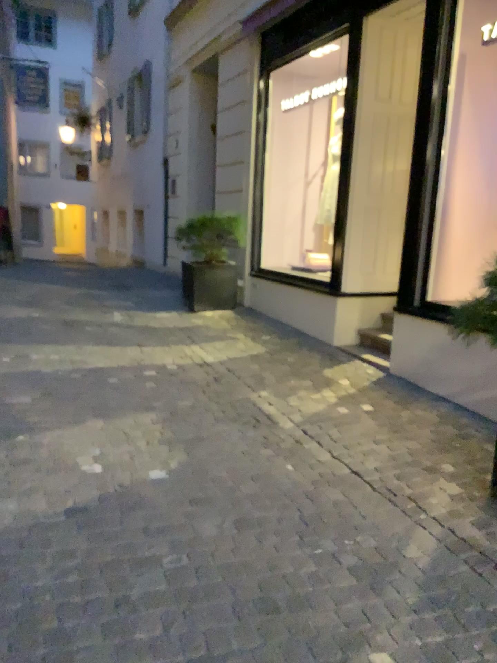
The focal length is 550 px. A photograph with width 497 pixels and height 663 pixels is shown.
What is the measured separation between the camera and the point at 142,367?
4543 millimetres

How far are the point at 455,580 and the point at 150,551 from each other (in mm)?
1245

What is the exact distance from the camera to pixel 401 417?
388cm

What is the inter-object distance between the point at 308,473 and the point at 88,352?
2.58 meters

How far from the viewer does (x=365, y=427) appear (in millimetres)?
3705

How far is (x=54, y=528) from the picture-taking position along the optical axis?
222 cm

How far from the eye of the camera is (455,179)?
4.59 metres

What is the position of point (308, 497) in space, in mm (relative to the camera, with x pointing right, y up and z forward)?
(302, -863, 2762)

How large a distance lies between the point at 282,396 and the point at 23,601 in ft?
8.60

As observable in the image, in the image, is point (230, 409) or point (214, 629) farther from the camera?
point (230, 409)

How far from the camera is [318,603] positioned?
78.7 inches

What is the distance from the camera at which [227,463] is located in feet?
9.88

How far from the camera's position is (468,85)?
447cm

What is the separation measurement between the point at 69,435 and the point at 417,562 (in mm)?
1906

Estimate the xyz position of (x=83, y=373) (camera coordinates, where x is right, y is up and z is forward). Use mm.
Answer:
(-1257, -372, 4227)

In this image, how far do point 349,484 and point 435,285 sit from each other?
2428 mm

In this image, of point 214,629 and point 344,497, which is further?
point 344,497

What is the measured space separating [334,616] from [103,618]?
79cm

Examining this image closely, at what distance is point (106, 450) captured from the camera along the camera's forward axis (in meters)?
2.95

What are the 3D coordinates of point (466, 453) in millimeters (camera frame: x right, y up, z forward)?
(1331, -786, 3373)

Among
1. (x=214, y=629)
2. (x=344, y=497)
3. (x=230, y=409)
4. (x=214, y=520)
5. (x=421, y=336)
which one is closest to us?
(x=214, y=629)

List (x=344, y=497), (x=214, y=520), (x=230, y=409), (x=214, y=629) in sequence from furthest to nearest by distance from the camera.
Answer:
(x=230, y=409) > (x=344, y=497) > (x=214, y=520) > (x=214, y=629)
